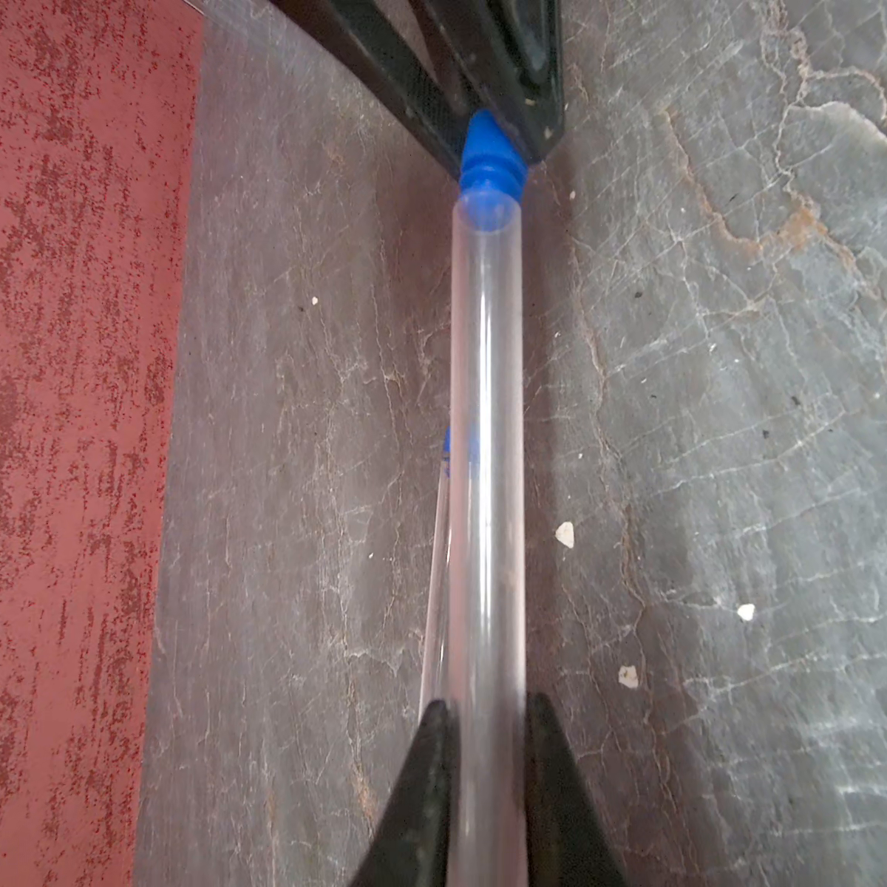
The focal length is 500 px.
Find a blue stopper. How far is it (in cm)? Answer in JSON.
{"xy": [494, 168], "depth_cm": 10.8}
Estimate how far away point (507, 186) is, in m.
0.109
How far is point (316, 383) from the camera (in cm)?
32.3
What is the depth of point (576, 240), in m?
0.198
